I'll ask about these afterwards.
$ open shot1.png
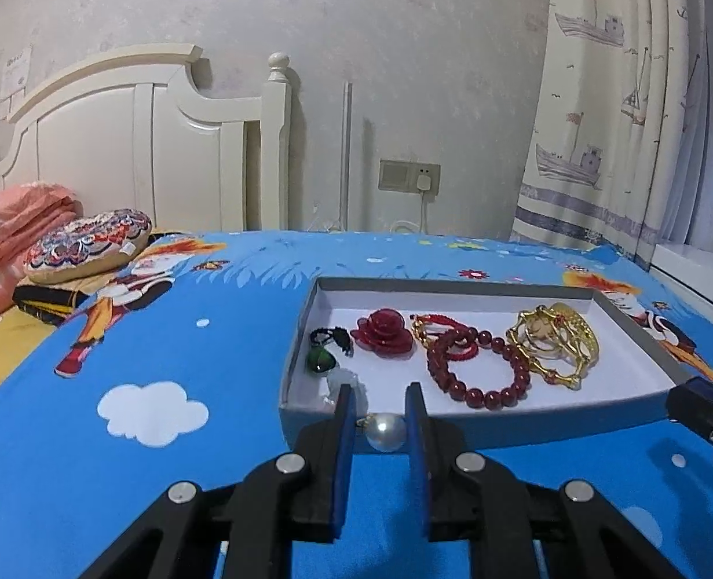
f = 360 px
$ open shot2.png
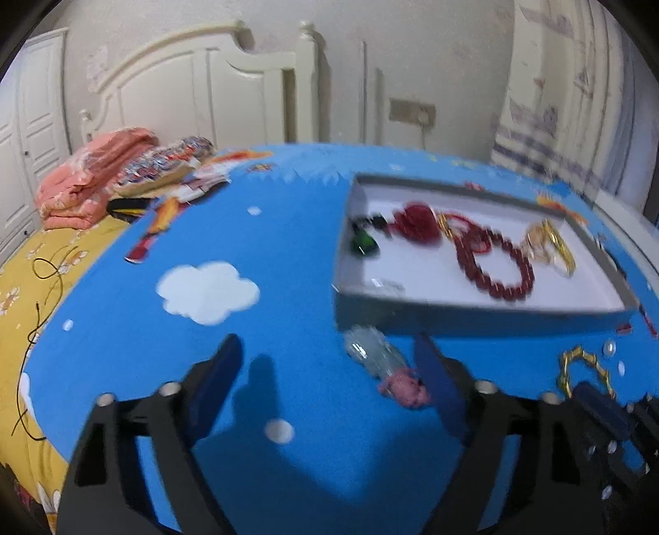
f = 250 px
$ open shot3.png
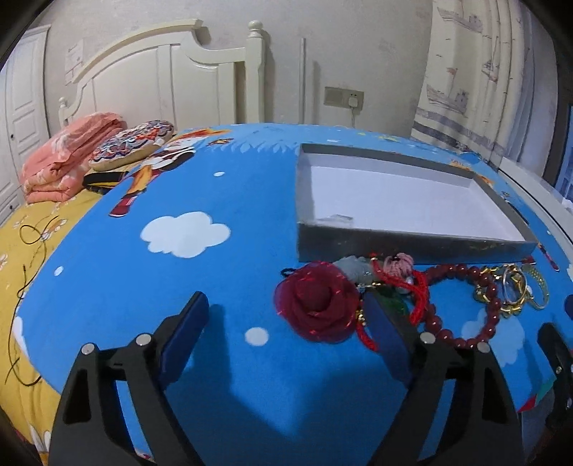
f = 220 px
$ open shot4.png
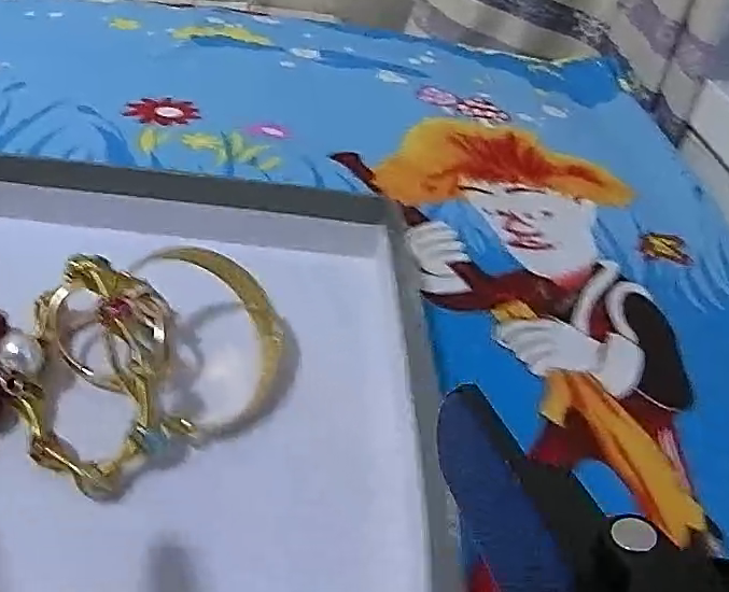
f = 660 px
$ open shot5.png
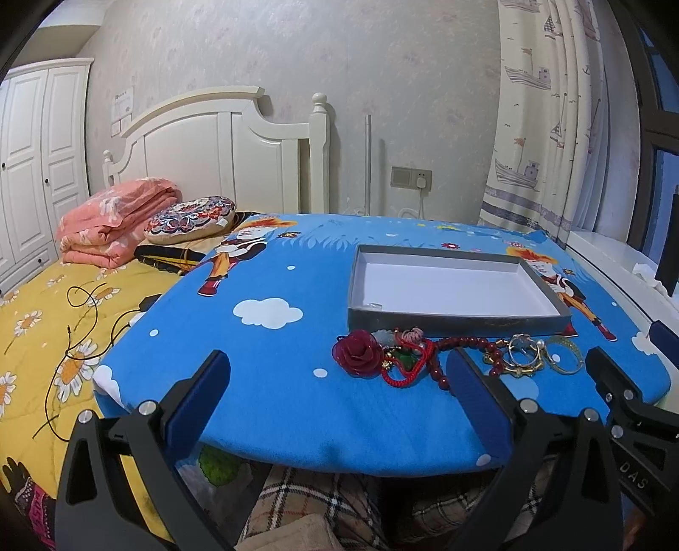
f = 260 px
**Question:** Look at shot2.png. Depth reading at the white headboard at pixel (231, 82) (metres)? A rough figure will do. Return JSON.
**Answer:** {"value_m": 0.74}

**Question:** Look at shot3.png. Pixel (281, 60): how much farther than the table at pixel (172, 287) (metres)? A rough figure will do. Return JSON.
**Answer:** {"value_m": 0.59}

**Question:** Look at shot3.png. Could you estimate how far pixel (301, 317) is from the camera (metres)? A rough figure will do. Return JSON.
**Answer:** {"value_m": 0.10}

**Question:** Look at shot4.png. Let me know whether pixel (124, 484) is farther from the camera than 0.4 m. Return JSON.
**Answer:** {"value": false}

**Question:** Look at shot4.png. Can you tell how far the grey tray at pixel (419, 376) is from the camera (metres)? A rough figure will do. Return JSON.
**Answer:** {"value_m": 0.21}

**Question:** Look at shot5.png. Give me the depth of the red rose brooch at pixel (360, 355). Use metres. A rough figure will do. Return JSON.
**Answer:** {"value_m": 0.22}

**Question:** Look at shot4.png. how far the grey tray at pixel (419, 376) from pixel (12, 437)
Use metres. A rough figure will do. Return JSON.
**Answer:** {"value_m": 0.13}

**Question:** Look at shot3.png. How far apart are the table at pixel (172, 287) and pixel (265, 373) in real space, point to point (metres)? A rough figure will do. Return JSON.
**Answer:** {"value_m": 0.08}

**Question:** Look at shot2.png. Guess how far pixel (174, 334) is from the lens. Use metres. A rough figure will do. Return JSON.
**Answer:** {"value_m": 0.14}

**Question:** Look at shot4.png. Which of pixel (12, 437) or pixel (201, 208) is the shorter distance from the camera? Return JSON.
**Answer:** {"value": "pixel (12, 437)"}

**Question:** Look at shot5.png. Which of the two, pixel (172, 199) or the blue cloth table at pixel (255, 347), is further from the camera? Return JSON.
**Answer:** {"value": "pixel (172, 199)"}

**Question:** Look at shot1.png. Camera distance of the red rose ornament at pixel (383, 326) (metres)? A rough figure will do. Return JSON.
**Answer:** {"value_m": 0.26}

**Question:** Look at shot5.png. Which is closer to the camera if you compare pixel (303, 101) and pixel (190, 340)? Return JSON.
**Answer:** {"value": "pixel (190, 340)"}

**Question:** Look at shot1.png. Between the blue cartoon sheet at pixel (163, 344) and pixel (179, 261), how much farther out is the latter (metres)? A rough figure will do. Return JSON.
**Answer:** {"value_m": 0.16}

